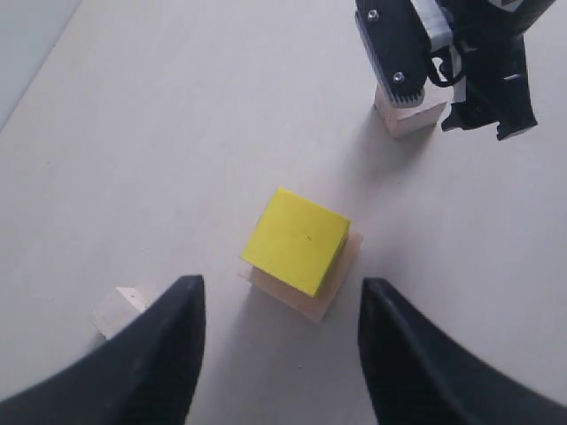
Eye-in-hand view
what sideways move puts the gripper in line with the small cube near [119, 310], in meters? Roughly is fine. It's 0.16 m left.
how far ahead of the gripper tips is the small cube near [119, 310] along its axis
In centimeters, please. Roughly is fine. 25 cm in the pointing direction.
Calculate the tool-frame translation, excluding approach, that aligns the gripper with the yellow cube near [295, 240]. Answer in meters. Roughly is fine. Shift 0.01 m right and 0.07 m down.
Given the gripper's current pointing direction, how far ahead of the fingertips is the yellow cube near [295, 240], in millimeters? Approximately 176 mm.
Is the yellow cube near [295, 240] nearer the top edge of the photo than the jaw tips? Yes.
